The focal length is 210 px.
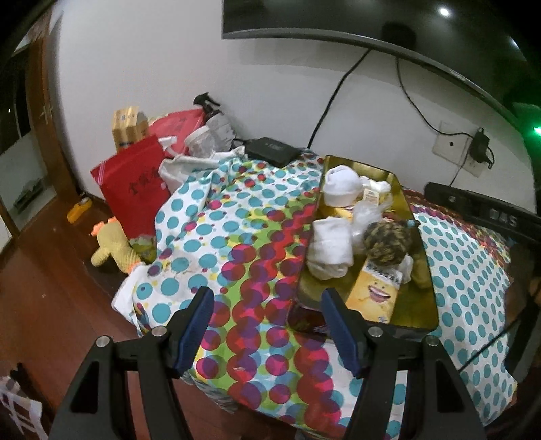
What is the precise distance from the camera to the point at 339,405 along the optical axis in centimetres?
13.7

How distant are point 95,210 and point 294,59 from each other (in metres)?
1.813

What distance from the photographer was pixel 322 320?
16.4 centimetres

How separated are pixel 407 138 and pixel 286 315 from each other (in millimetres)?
473

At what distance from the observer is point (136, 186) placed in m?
0.325

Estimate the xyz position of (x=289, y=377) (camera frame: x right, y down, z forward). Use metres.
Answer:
(0.022, 0.136, 0.161)

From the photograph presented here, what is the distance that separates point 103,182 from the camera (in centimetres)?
25.5

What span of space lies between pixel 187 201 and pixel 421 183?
55.6cm

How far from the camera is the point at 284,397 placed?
14.6 centimetres

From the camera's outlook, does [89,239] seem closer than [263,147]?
No

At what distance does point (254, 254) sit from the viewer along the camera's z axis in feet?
0.891

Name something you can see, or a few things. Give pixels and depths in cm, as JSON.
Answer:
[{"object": "red bag", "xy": [135, 189], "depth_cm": 32.2}, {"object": "black box", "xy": [270, 150], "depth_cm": 46.1}, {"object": "open gold tin", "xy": [424, 257], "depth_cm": 20.5}, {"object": "fuzzy brown-yellow ball", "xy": [387, 244], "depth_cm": 19.0}, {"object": "yellow plush toy", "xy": [112, 250], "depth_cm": 38.0}, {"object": "spray bottle", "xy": [212, 112], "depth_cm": 46.7}]

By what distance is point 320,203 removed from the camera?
299mm

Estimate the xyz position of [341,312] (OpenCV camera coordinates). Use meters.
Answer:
(0.035, 0.037, 0.088)

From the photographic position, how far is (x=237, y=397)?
14.7cm

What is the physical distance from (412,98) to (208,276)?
53.9cm

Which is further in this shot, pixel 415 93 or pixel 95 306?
pixel 95 306

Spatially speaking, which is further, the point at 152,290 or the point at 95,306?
the point at 95,306
